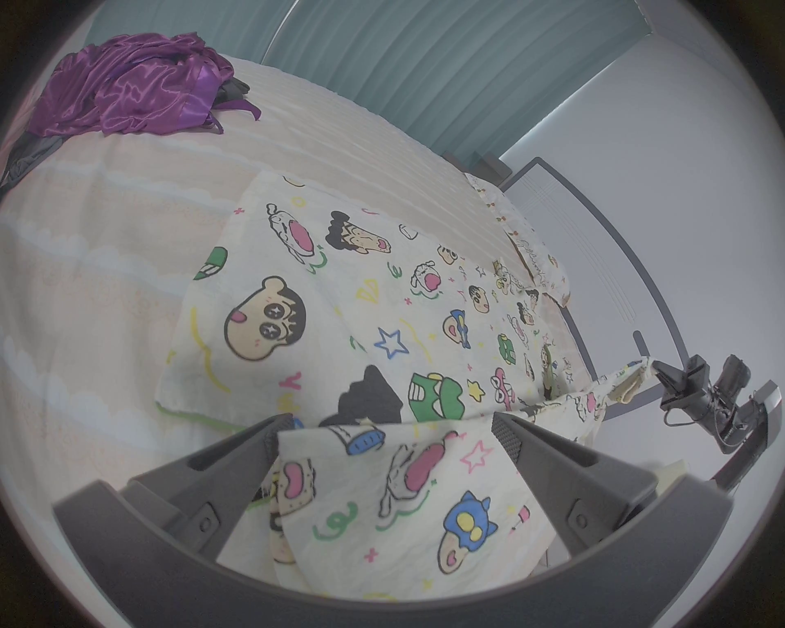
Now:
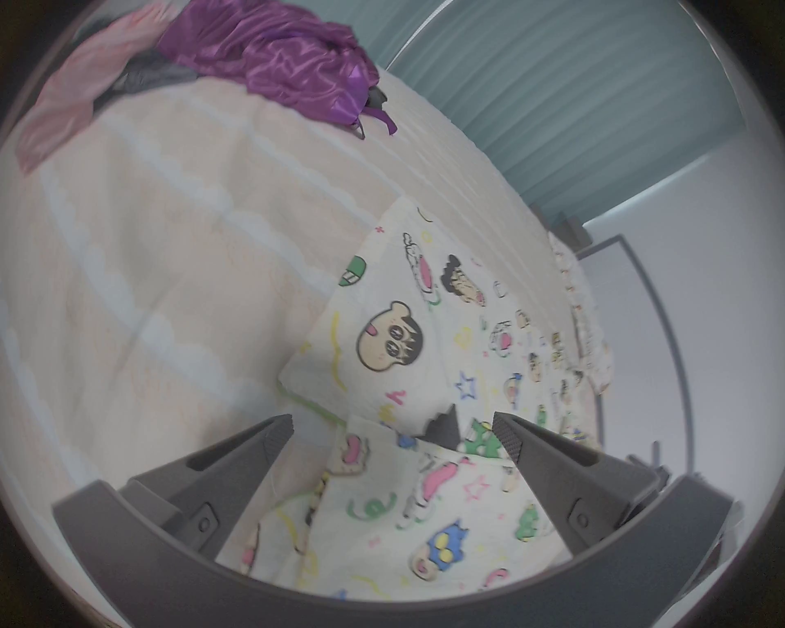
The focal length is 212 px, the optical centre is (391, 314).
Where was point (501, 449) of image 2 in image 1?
[462, 396]
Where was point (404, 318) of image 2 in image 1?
[280, 292]
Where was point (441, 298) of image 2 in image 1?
[328, 258]
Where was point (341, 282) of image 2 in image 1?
[197, 276]
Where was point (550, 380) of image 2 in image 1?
[502, 307]
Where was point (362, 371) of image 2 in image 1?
[241, 365]
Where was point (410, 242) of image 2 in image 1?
[275, 211]
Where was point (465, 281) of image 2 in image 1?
[360, 233]
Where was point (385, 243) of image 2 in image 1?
[245, 221]
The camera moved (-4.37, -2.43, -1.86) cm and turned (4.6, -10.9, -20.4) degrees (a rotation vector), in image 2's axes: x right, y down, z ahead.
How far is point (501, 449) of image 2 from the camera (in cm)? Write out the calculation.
Same point in image 1: (462, 396)
Lens distortion: too large to triangulate
Depth by eye ≈ 15.9 cm
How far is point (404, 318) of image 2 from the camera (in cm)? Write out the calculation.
Same point in image 1: (280, 292)
Lens distortion: too large to triangulate
Depth by eye ≈ 13.9 cm
